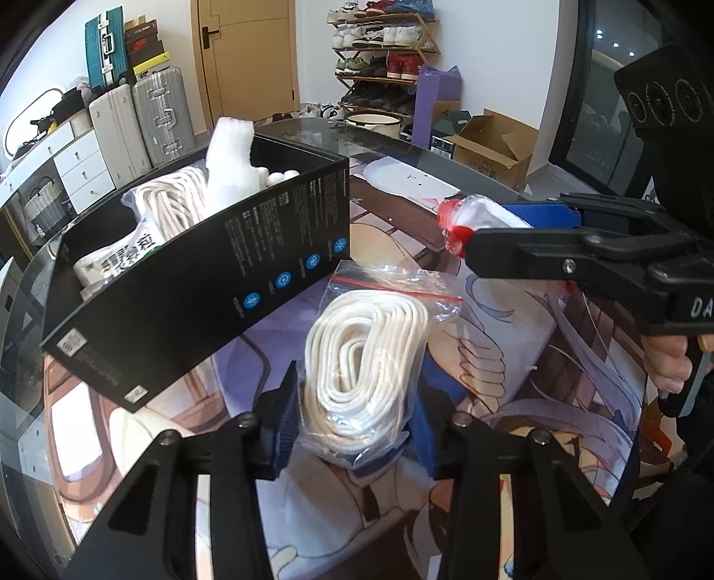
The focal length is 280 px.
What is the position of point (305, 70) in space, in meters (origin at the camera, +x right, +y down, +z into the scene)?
(-0.468, -2.087, 1.857)

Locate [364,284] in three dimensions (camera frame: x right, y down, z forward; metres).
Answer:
(0.005, -0.007, 0.160)

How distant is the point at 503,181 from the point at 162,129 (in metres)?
2.005

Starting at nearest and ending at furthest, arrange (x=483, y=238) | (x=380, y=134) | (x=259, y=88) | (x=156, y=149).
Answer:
(x=483, y=238) → (x=380, y=134) → (x=156, y=149) → (x=259, y=88)

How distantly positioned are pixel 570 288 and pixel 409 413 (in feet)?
0.264

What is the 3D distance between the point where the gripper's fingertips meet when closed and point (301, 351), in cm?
3.2

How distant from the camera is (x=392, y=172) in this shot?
28.5cm

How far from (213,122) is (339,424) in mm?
2592

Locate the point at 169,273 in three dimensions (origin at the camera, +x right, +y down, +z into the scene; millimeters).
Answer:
(-77, -10, 94)

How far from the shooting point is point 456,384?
0.429 feet

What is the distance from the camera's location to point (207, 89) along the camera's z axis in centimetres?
152.1

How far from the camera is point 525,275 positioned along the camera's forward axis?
0.087m

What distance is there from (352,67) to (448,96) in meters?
0.673

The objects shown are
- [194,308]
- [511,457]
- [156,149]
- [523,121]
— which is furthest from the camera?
[156,149]

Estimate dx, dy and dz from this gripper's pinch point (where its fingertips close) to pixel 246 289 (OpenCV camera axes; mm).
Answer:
(-56, -38, 3)

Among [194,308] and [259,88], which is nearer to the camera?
[194,308]

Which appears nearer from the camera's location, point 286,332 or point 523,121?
point 286,332

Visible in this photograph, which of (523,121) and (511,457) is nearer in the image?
(511,457)

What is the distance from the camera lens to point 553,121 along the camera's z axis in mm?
1079

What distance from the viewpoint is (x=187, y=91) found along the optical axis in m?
1.411

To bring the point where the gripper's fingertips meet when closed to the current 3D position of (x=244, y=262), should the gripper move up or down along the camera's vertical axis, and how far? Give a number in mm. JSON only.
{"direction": "up", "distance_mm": 51}

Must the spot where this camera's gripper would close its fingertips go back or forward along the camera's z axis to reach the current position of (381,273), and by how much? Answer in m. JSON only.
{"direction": "forward", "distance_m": 0.038}

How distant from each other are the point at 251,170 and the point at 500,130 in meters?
1.477

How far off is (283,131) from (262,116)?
2240 mm

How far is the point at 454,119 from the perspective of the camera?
1.117 m

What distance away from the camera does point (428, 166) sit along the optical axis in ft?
1.011

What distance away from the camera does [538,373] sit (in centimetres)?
13.2
